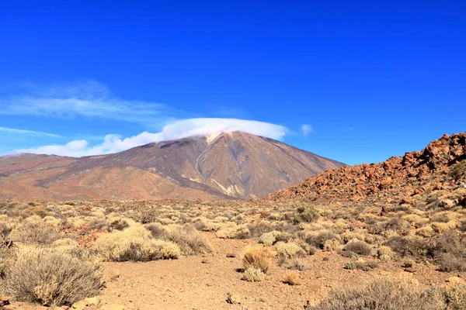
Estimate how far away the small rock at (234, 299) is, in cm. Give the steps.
Edge pixels: (226, 299), (241, 299)
Actual size ≈ 32.4 cm
Size in pixels = 241 - 226 = 15 px
Focal length ≈ 310 px
Depth = focal length * actual size / size in pixels = 310 * 32.4 / 15 = 669.6 cm
